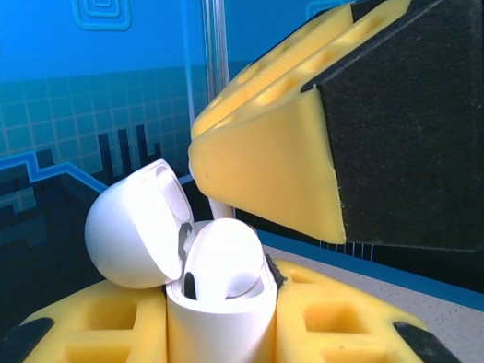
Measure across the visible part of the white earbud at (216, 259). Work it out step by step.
Real size ≈ 1.6 cm
Endpoints: (189, 252), (260, 271)
Apparent size = √((260 - 189)² + (271 - 252)²) = 73 px
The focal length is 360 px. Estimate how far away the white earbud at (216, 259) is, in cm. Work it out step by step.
Distance = focal length × real size / apparent size = 360 × 1.6 / 73 = 7.9 cm
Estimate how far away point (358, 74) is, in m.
0.066
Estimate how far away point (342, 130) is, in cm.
6.9
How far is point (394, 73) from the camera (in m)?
0.066
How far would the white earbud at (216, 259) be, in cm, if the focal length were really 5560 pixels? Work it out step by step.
Distance = focal length × real size / apparent size = 5560 × 1.6 / 73 = 121.9 cm
